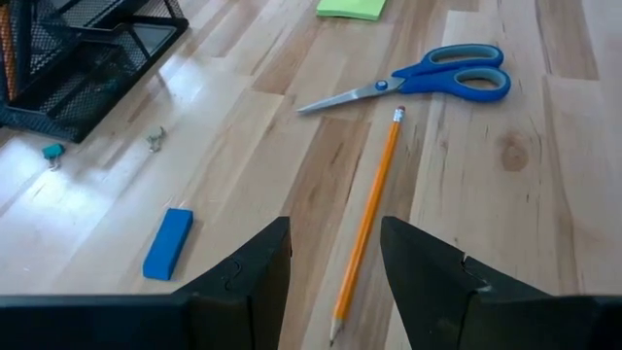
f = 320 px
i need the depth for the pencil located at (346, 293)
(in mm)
189 mm
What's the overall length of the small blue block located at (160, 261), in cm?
5.0 cm
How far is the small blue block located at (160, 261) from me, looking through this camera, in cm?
21.3 cm
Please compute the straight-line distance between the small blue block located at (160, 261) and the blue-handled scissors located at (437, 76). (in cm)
26.7 cm
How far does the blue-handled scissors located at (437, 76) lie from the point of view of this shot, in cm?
27.7 cm
